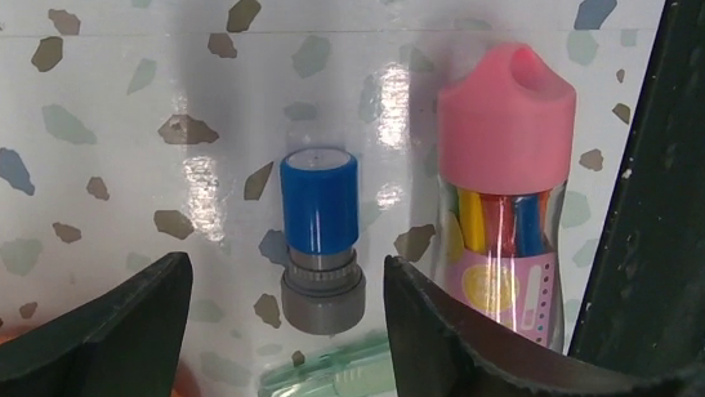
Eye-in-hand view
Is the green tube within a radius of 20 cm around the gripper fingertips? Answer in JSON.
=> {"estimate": true}
